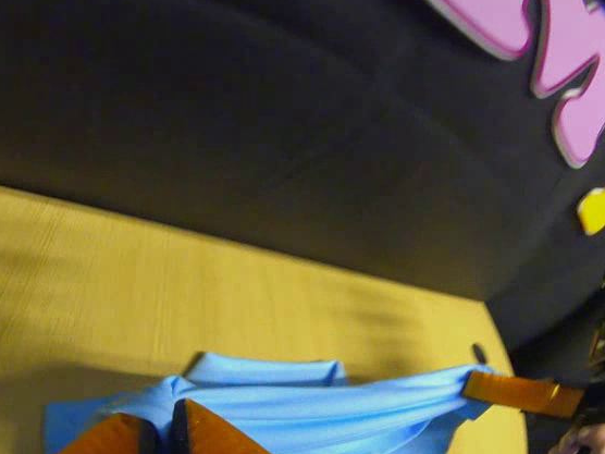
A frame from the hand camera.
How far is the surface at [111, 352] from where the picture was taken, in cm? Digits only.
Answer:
22.3
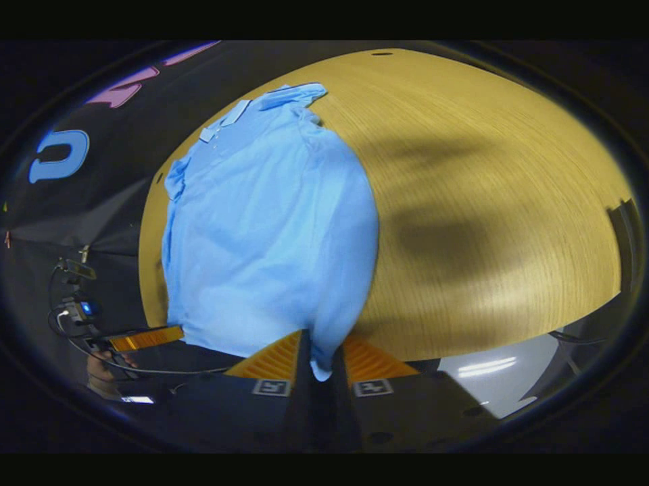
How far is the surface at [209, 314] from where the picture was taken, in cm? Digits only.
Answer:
22.6
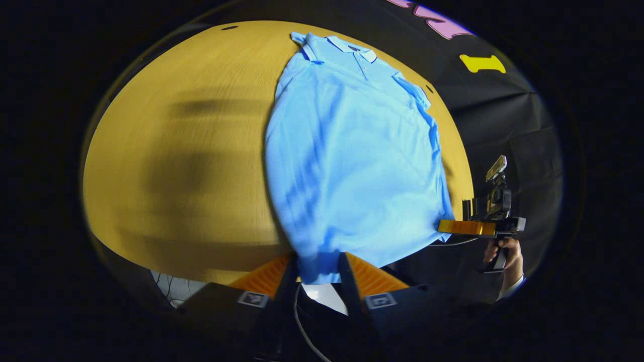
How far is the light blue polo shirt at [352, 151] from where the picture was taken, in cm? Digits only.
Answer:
18.0
